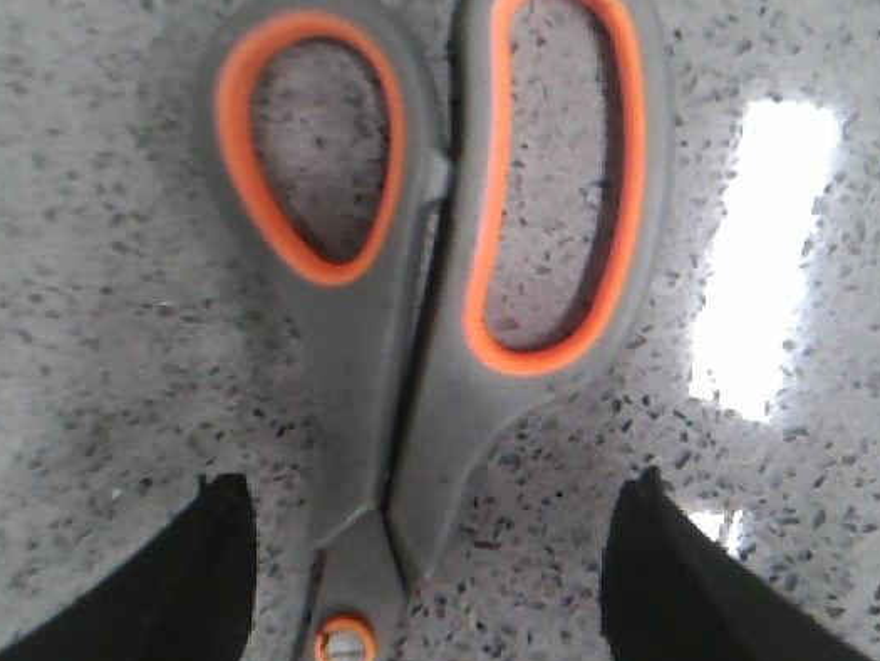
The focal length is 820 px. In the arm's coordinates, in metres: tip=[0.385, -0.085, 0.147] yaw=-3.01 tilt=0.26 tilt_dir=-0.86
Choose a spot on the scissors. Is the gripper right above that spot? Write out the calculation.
Scissors: at (418, 393)
Where the gripper would land: (447, 484)
Offset right in the picture ≈ -0.005 m
Offset up in the picture ≈ 0.015 m
Picture right, in the arm's axes = (cos(yaw), sin(yaw)) = (cos(-3.01), sin(-3.01)) = (-0.991, -0.131)
Picture up, in the arm's axes = (-sin(yaw), cos(yaw)) = (0.131, -0.991)
Move = offset right × picture right + offset up × picture up = -0.005 × (-0.991, -0.131) + 0.015 × (0.131, -0.991) = (0.007, -0.014) m
Goal = tip + move = (0.385, -0.085) + (0.007, -0.014) = (0.392, -0.099) m
Distance to move = √(0.007² + (-0.014)²) = 0.016 m
Lined up (within 0.02 m)? 0.016 < 0.02, so yes
